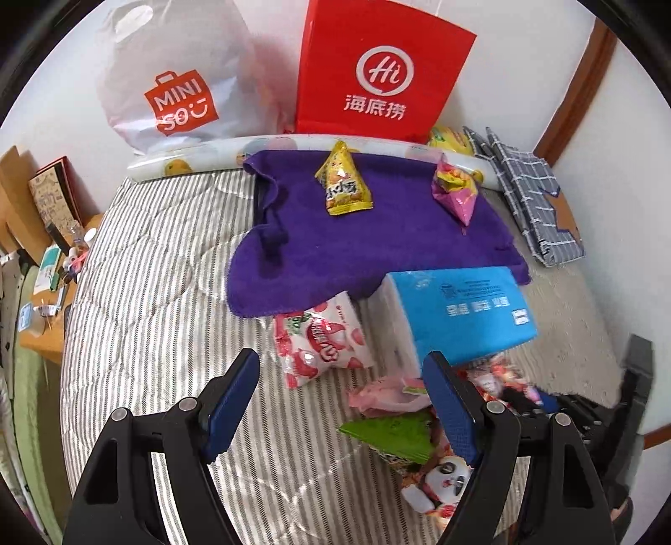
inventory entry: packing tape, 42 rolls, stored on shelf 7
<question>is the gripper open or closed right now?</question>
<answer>open</answer>
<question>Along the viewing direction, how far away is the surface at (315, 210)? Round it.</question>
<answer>Estimated at 30 centimeters.</answer>
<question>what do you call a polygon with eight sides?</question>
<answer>an octagon</answer>
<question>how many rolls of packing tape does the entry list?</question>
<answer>the entry lists 42 rolls of packing tape.</answer>
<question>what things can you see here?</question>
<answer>shopping bags, purple cloth, snack packets, blue and white box, striped mattress, gripper</answer>
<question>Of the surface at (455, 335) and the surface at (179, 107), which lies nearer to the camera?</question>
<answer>That's the surface at (455, 335).</answer>
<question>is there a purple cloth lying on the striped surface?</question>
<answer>yes</answer>
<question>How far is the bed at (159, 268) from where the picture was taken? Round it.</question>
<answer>Estimated at 23 centimeters.</answer>
